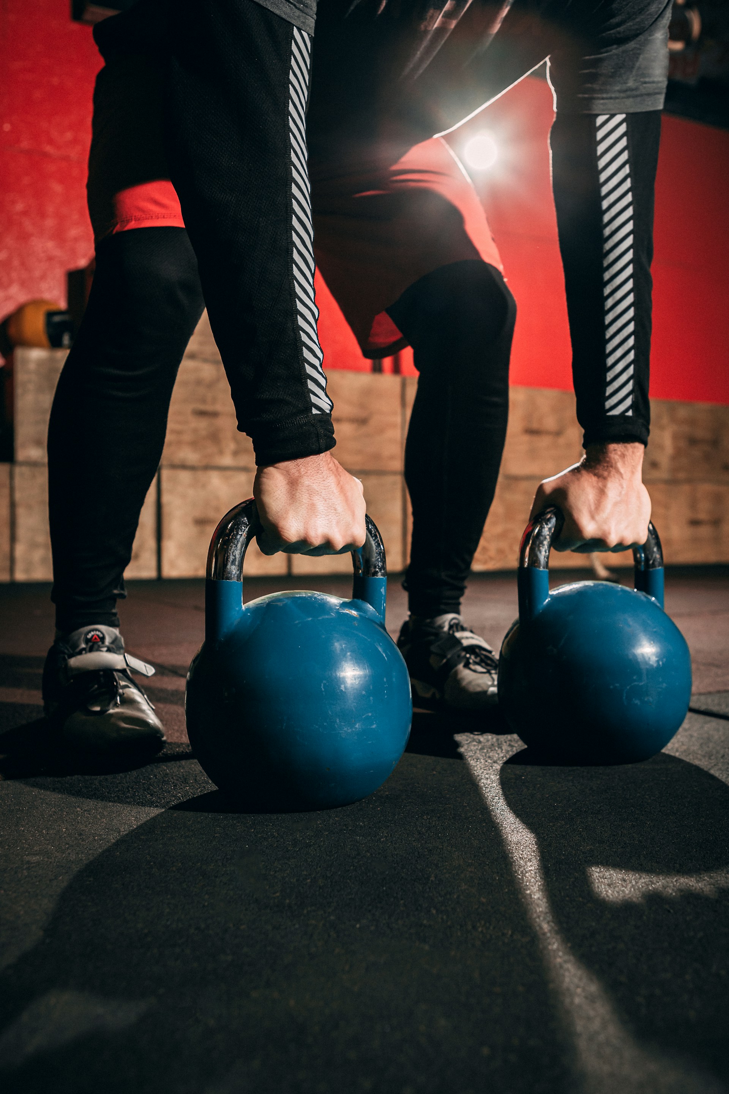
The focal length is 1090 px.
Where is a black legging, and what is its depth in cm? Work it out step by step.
Location: (143, 388)
Edges: (48, 431), (507, 405)
Apparent span = √((507 − 48)² + (431 − 405)²) = 460 px
Actual span ≈ 49.8 cm
Depth = focal length × actual span / apparent span = 1090 × 49.8 / 460 = 118.0 cm
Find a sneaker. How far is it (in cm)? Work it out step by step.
Location: (98, 695)
Edges: (62, 636), (133, 751)
Apparent span = √((133 − 62)² + (751 − 636)²) = 135 px
Actual span ≈ 13.6 cm
Depth = focal length × actual span / apparent span = 1090 × 13.6 / 135 = 109.8 cm
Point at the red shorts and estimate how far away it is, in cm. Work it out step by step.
Location: (343, 203)
Edges: (94, 140), (500, 268)
Apparent span = √((500 − 94)² + (268 − 140)²) = 426 px
Actual span ≈ 52.8 cm
Depth = focal length × actual span / apparent span = 1090 × 52.8 / 426 = 135.1 cm
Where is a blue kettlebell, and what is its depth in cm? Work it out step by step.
Location: (296, 684)
Edges: (250, 500), (318, 808)
Apparent span = √((318 − 250)² + (808 − 500)²) = 315 px
Actual span ≈ 26.2 cm
Depth = focal length × actual span / apparent span = 1090 × 26.2 / 315 = 90.7 cm
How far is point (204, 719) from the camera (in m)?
0.910
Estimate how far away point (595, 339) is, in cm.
109.8
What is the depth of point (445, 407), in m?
1.345
